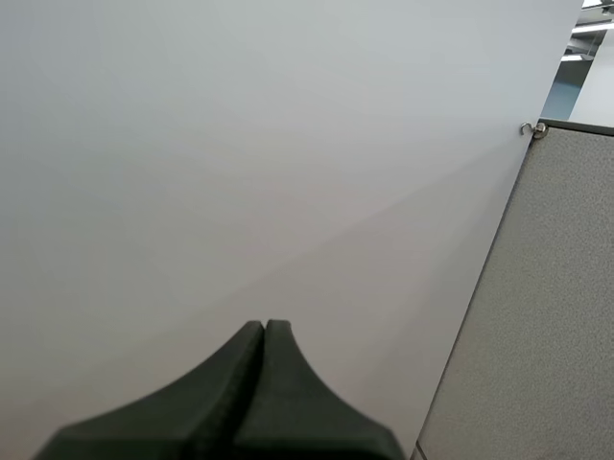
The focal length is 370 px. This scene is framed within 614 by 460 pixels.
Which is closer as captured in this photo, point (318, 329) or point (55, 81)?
point (55, 81)

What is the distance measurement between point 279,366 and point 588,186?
0.47 metres

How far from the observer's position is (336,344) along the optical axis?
0.56 m

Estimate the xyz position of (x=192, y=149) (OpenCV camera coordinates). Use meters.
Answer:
(-0.126, -0.090, 0.399)

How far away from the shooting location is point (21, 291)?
1.396 feet

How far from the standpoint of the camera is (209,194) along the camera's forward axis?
42.4 centimetres

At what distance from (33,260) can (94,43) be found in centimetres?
24.5

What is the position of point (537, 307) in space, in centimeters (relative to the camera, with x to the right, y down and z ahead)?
(29.4, 9.5, 47.4)

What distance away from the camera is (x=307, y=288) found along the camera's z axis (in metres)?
0.51

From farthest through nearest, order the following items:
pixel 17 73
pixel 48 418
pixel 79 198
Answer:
pixel 48 418 > pixel 79 198 > pixel 17 73

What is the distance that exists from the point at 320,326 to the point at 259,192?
22.3 cm

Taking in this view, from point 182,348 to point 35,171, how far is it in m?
0.28

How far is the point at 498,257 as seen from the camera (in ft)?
1.77

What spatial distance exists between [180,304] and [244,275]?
0.09 metres

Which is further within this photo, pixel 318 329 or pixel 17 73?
pixel 318 329

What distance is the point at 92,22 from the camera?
13.21 inches

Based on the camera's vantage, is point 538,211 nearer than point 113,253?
No

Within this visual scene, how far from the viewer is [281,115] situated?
405mm

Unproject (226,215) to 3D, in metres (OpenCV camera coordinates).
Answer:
(-0.097, -0.022, 0.439)

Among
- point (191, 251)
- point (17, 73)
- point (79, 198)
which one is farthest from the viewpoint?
point (191, 251)

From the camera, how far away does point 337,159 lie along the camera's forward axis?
0.44 metres

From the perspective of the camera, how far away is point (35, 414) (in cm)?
50.0

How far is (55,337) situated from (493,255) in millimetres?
605
